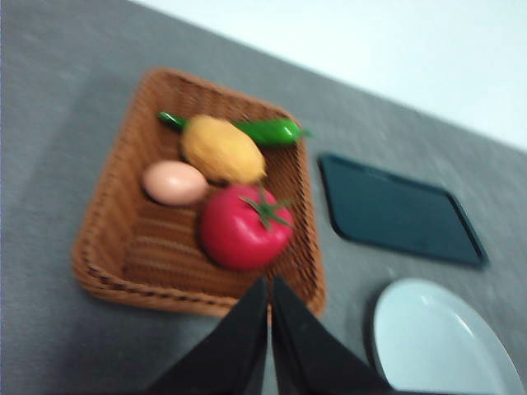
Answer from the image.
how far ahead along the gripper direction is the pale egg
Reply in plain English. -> Around 22.3 centimeters to go.
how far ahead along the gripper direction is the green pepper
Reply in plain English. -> Around 32.8 centimeters to go.
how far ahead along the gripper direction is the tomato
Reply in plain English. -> Around 17.2 centimeters to go.
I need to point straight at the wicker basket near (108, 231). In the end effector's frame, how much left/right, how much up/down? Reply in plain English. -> Shift 12.6 centimeters left and 5.5 centimeters down.
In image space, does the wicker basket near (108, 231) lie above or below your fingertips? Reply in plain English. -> The wicker basket near (108, 231) appears above the fingertips in the photo.
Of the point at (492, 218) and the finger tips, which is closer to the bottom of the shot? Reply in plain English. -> The finger tips are nearer the bottom of the shot than the point at (492, 218).
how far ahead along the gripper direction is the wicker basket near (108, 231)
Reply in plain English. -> Around 15.8 centimeters to go.
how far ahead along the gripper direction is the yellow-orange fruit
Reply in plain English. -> Around 26.5 centimeters to go.
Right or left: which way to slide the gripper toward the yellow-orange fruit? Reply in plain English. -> Hmm, left.
